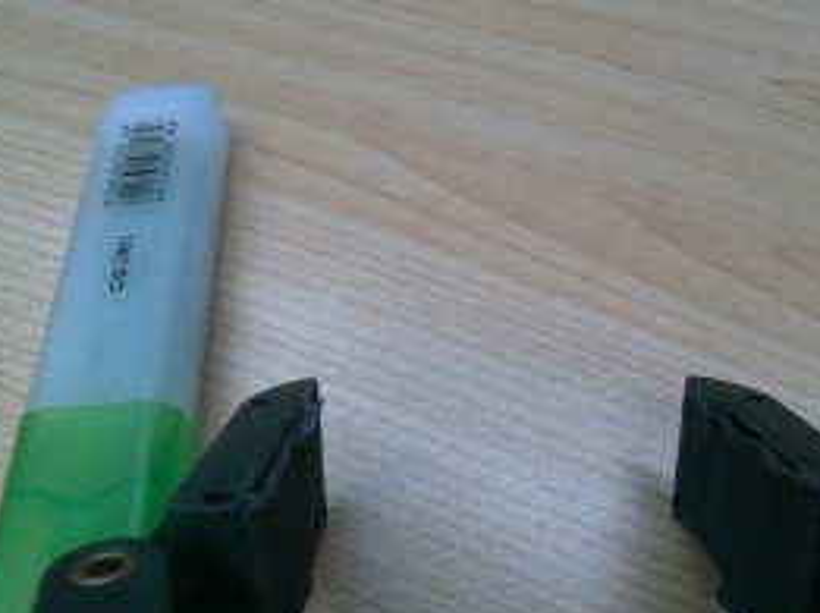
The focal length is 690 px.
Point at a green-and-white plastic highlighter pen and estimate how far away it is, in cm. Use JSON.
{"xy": [102, 447], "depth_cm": 9.9}
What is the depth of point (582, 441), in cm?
11.6
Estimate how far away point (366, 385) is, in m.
0.122
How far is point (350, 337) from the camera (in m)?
0.127
